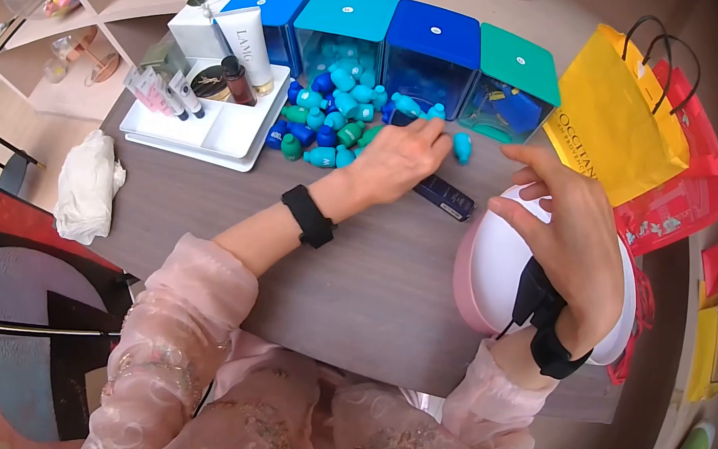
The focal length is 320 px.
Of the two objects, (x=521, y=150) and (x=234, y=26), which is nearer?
(x=521, y=150)

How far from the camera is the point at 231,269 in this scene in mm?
257

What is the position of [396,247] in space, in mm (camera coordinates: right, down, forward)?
(46, 28, 384)

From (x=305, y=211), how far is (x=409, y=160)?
0.355 feet

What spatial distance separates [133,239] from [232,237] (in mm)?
237

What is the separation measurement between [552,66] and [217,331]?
536 millimetres

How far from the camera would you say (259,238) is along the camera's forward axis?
27.2 cm

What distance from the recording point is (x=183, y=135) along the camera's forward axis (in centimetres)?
41.6

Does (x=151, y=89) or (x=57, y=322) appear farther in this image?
(x=57, y=322)

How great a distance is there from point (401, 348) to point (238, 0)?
54.1 cm

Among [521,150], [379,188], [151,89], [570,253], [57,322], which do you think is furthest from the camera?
[57,322]

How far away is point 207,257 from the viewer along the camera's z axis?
0.810 ft

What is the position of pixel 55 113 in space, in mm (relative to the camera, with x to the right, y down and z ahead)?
(-1686, -678, 1075)

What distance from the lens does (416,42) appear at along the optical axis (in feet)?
1.131

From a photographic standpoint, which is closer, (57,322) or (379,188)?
(379,188)

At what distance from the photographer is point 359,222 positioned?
391mm

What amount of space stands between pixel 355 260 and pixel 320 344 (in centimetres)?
10.9

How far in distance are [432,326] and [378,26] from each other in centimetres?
37.9

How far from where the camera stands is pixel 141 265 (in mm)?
373

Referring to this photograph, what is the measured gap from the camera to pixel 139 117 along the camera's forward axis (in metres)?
0.422

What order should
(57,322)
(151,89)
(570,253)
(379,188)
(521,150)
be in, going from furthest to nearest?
(57,322) → (151,89) → (379,188) → (521,150) → (570,253)

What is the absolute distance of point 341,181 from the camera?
29.7 cm

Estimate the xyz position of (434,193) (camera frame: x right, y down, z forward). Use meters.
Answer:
(0.096, -0.039, 0.391)
